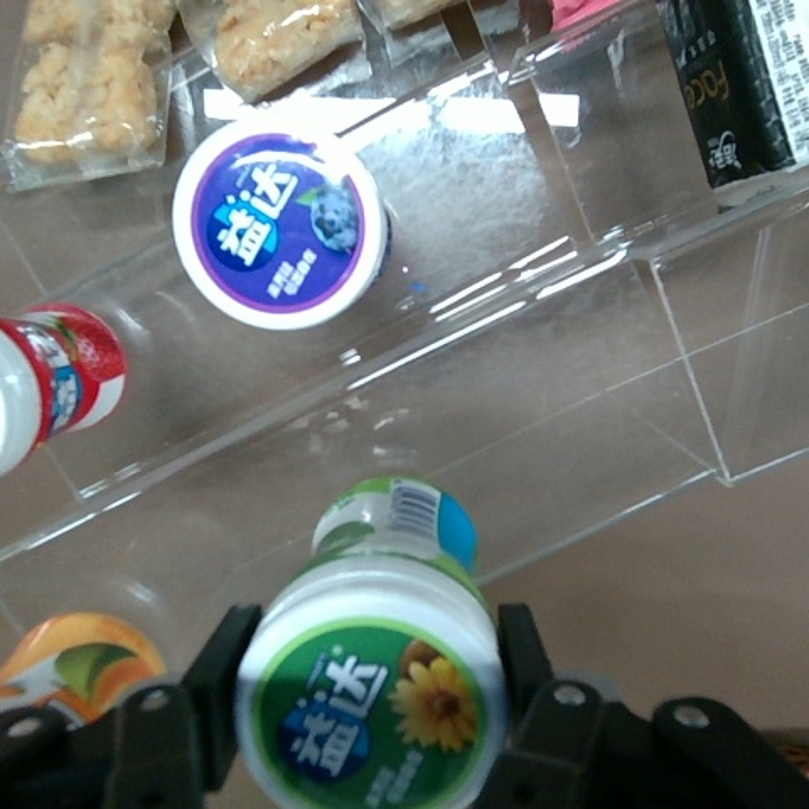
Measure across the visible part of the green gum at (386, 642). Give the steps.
Real size ≈ 4.8 cm
Edges: (250, 642), (498, 642)
Apparent size = 498 - 250 = 248 px
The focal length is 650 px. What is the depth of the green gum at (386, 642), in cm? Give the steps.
Depth = focal length * real size / apparent size = 650 * 4.8 / 248 = 12.6 cm
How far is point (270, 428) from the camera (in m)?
0.207
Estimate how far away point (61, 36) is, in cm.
28.6
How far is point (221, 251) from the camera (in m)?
0.170
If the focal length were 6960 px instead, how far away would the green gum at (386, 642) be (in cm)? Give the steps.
Depth = focal length * real size / apparent size = 6960 * 4.8 / 248 = 134.7 cm
